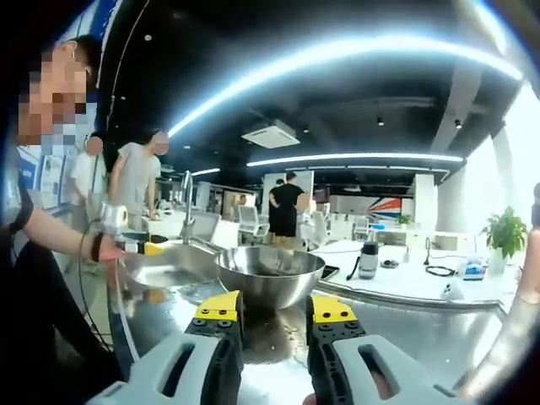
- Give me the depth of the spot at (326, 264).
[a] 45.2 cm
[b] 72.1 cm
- b
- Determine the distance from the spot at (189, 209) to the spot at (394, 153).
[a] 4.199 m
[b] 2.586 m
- a
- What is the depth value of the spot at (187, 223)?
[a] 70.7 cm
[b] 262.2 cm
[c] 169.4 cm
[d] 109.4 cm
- a
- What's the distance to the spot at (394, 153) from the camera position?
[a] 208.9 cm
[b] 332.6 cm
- b
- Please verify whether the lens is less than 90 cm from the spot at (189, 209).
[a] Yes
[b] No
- a
